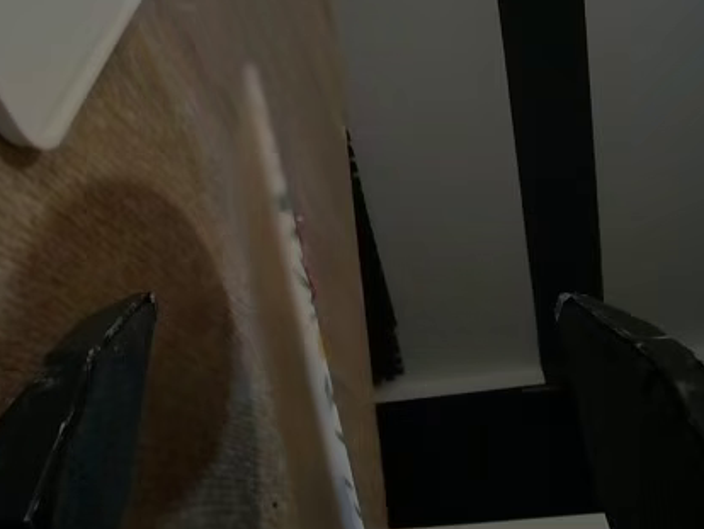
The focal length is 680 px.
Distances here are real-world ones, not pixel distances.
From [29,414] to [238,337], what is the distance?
200 mm

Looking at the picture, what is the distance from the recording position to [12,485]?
0.217 feet

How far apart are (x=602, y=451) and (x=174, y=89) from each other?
0.676ft

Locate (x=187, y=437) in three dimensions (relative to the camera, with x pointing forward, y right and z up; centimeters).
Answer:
(21.5, -5.2, -5.5)

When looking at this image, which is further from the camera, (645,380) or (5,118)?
(5,118)

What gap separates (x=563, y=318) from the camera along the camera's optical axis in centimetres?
11.5

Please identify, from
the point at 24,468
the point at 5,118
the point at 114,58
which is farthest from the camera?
the point at 114,58

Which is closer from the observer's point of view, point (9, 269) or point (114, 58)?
point (9, 269)

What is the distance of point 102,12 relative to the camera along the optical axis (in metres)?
0.190

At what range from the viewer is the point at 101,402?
81mm

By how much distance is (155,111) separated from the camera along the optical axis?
0.759 feet

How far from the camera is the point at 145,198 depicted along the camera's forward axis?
21.3cm

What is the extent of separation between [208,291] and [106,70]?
89 millimetres

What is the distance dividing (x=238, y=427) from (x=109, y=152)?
0.116m

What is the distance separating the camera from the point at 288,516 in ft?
0.967

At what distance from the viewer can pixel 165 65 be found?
0.810 feet

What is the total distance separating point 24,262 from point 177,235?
0.290ft

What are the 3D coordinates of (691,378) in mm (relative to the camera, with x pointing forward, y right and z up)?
(81, 39, -13)

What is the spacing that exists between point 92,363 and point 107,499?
0.017 metres

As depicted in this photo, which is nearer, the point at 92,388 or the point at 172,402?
the point at 92,388

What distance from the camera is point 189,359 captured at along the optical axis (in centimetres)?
22.5

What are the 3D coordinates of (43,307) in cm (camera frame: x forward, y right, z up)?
(15.1, -7.0, -1.0)

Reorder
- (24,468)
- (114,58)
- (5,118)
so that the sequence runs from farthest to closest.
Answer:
(114,58) → (5,118) → (24,468)
